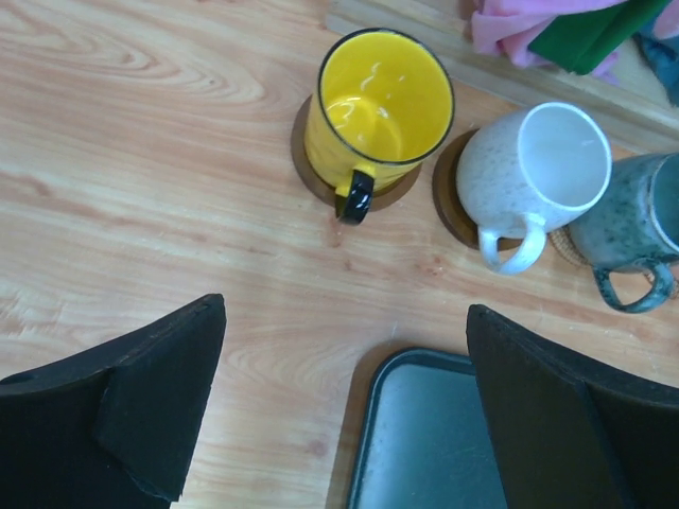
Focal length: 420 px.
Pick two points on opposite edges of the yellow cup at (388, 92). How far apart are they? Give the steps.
Physical size ≈ 11.0 cm
Opposite edges: (313, 166), (431, 52)
Size in pixels = √((431 − 313)² + (166 − 52)²) = 164 px
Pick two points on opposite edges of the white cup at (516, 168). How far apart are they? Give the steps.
Physical size ≈ 9.3 cm
Opposite edges: (479, 130), (568, 222)
Size in pixels = √((568 − 479)² + (222 − 130)²) = 128 px
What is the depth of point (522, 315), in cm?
36.7
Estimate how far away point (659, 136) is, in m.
0.382
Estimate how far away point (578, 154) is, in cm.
30.5
